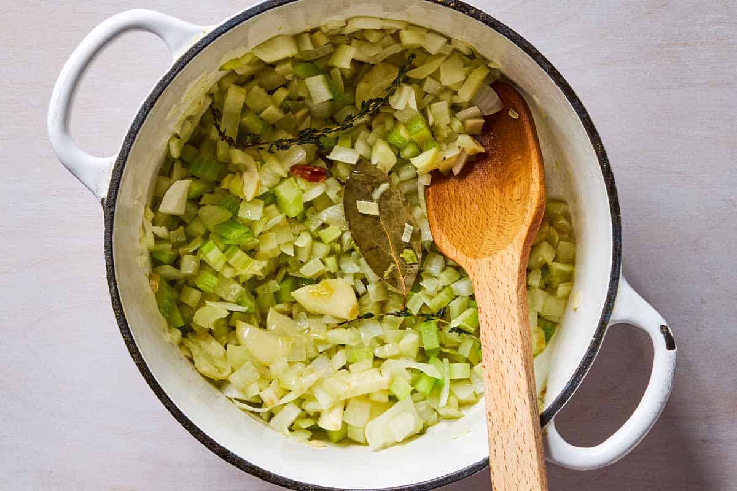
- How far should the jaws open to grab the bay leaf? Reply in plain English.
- I'd put it at 0.033 metres.
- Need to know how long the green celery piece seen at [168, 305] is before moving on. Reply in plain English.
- It's 0.025 metres long.
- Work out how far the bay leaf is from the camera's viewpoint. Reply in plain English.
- Approximately 0.527 metres.
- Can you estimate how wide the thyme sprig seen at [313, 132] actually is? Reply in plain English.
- That'd be about 0.010 metres.
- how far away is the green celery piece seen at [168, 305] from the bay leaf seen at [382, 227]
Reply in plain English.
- ~0.118 metres
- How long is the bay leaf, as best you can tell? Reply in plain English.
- I'd say 0.076 metres.
